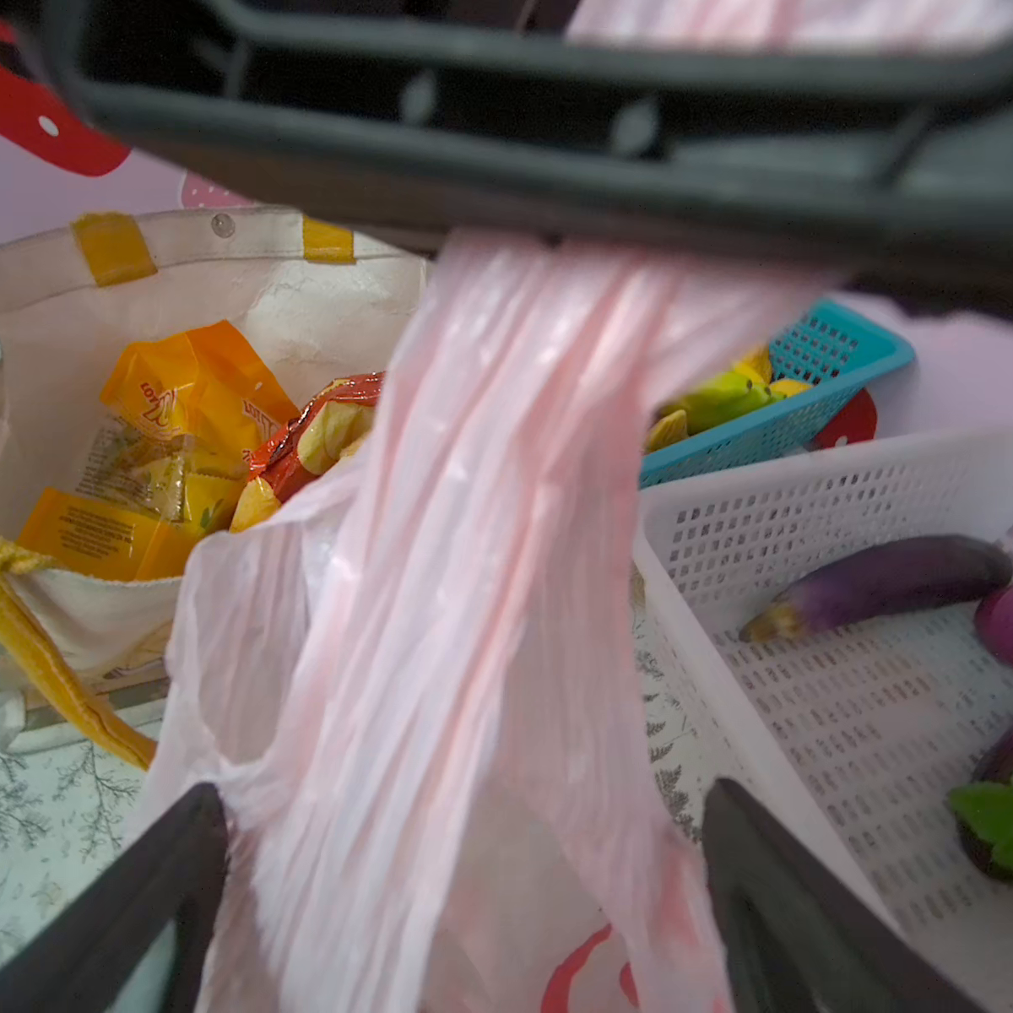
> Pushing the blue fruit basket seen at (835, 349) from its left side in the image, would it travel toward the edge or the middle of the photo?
the edge
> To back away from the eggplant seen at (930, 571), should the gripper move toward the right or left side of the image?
left
